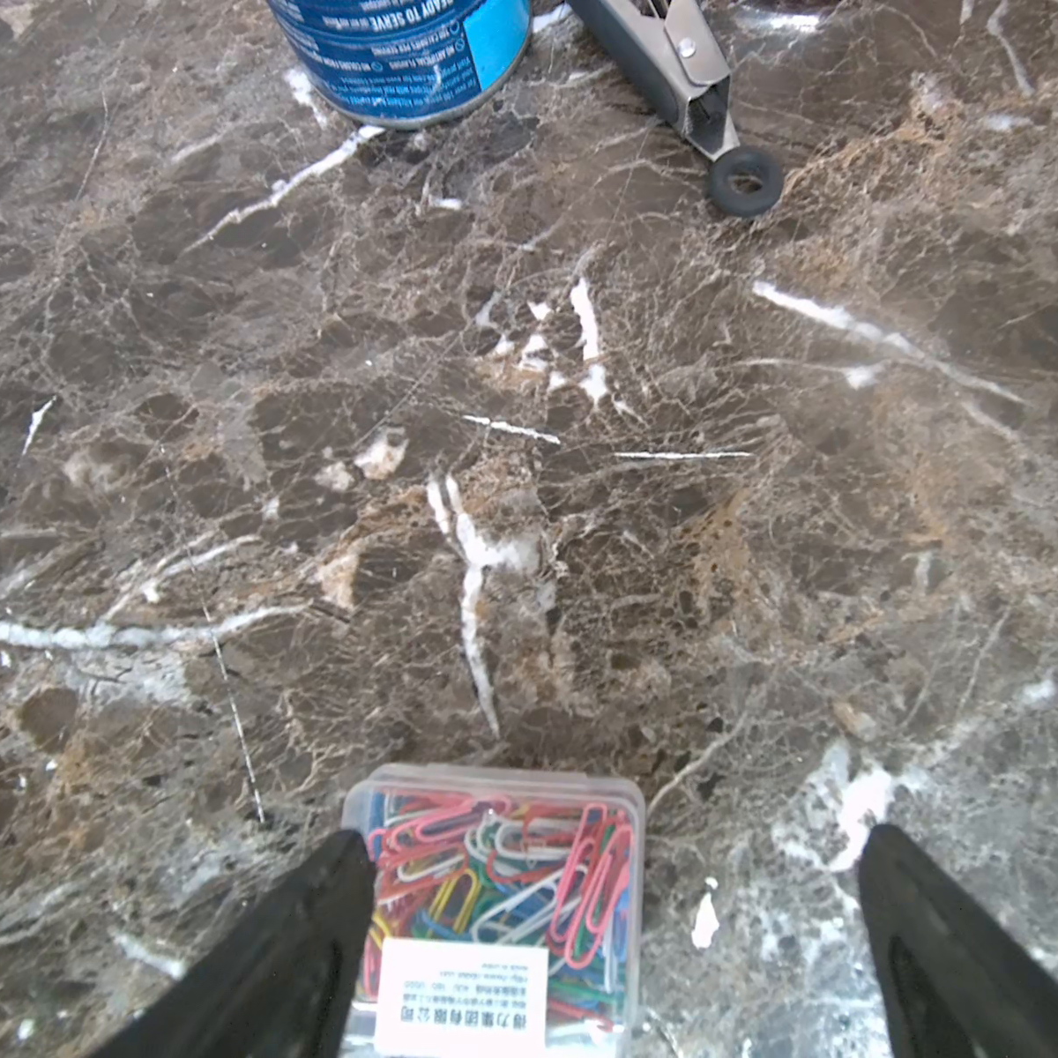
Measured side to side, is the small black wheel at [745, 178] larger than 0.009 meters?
Yes
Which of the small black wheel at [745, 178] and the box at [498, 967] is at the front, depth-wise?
Should be the box.
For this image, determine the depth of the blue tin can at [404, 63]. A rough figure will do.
Somewhere near 0.18 meters.
